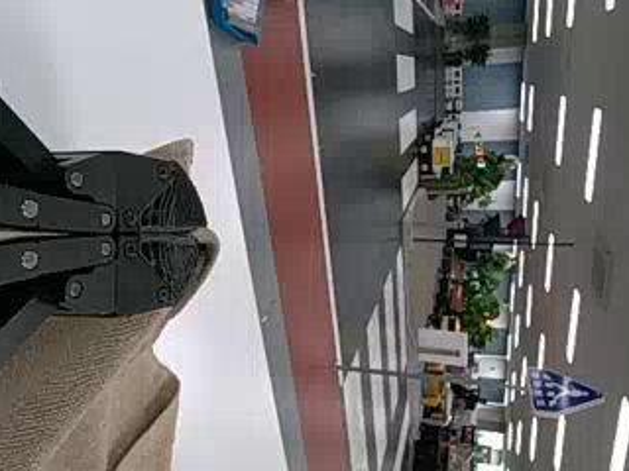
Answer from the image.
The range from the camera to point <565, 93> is 725 cm.
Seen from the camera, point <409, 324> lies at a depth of 755 cm.
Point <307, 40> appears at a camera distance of 292 cm.
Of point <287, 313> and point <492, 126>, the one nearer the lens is point <287, 313>.
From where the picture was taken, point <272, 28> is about 243 cm away.
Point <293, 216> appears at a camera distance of 276 cm.
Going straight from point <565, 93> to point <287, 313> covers 720 cm.
